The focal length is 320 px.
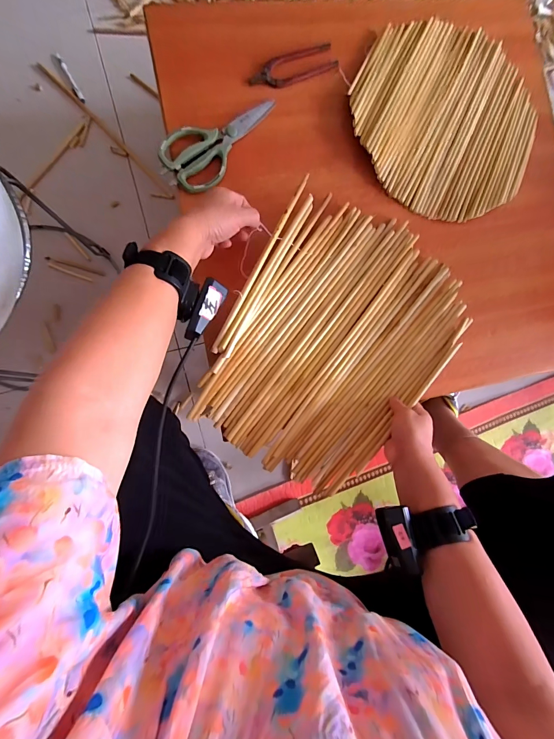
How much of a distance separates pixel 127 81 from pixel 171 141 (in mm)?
444

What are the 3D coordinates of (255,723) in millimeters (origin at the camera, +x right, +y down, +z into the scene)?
(-11, 188, 171)

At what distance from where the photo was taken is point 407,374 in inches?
19.88

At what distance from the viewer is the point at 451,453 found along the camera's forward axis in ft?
1.955

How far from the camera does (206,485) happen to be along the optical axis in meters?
0.445

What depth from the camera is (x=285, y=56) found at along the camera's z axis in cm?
53.6

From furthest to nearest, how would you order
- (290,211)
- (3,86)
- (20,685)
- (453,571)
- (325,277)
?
(3,86) > (325,277) > (290,211) > (453,571) > (20,685)

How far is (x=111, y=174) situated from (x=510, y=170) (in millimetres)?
810

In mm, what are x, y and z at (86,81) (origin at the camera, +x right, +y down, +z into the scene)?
(-439, -664, 745)

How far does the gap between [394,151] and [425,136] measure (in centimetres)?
7.2

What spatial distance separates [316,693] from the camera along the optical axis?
0.183m

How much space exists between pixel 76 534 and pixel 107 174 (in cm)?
82.3

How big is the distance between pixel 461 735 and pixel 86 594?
0.766 ft

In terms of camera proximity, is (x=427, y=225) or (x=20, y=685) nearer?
(x=20, y=685)

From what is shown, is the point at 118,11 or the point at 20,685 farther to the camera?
the point at 118,11

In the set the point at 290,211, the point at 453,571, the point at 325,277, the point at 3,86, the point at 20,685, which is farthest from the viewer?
the point at 3,86

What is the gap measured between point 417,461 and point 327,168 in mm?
471

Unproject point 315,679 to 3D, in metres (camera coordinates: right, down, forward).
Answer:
(0.023, 0.185, 0.192)

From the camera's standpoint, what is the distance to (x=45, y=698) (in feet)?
0.438

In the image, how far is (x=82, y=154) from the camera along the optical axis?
73.1cm

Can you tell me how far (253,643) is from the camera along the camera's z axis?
22.5 centimetres

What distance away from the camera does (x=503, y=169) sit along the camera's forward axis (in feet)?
1.841

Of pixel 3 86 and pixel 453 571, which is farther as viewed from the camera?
pixel 3 86
